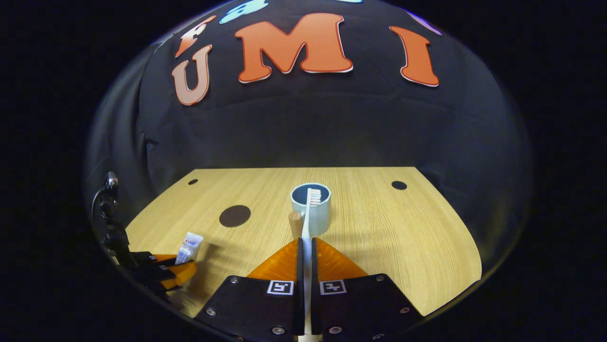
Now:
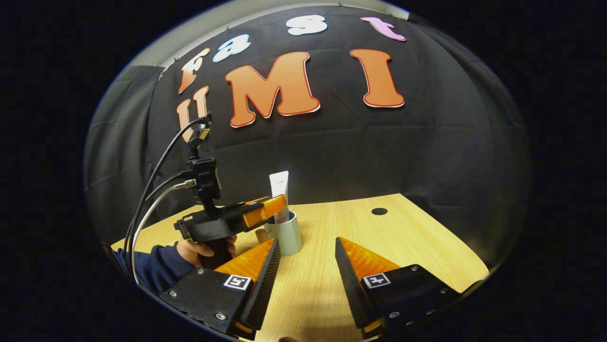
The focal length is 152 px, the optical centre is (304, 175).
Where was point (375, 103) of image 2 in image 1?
[412, 78]
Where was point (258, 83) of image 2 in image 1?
[277, 38]
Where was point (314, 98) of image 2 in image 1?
[346, 58]
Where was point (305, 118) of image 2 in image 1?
[333, 78]
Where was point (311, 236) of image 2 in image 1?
[336, 210]
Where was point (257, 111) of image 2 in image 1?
[274, 66]
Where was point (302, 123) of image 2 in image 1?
[329, 83]
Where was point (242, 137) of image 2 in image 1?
[253, 93]
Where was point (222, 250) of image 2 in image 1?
moved
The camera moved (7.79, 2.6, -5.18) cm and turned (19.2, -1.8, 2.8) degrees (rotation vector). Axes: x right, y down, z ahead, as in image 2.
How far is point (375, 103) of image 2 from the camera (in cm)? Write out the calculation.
Same point in image 1: (412, 78)
Lens distortion: too large to triangulate
Depth ≈ 40.8 cm
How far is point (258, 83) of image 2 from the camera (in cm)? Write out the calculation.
Same point in image 1: (277, 38)
Lens distortion: too large to triangulate
Depth ≈ 44.3 cm
